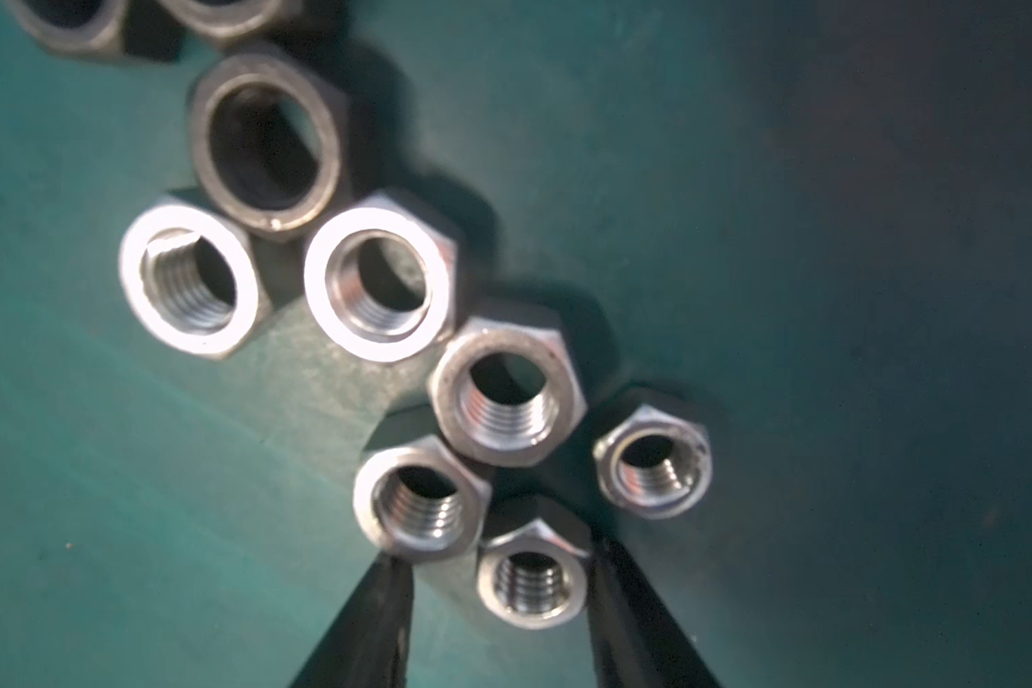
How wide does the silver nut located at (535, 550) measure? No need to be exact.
About 2cm, judging by the image.

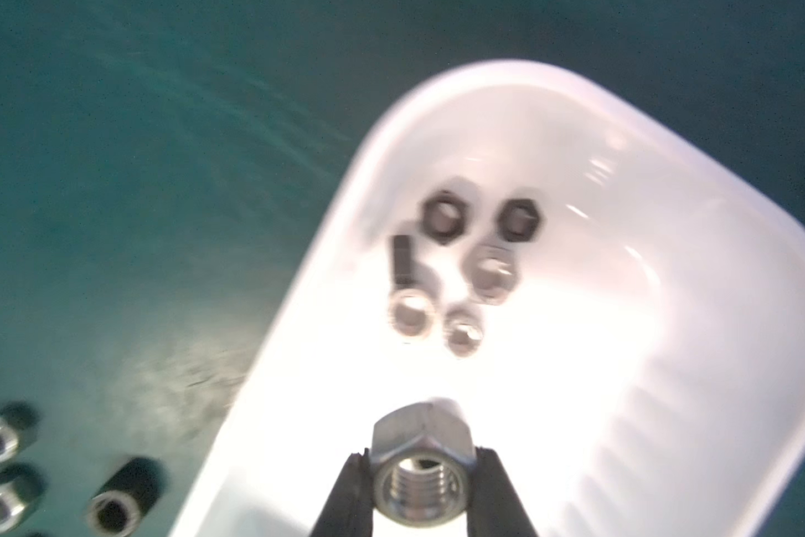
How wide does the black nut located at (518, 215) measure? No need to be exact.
About 2cm, judging by the image.

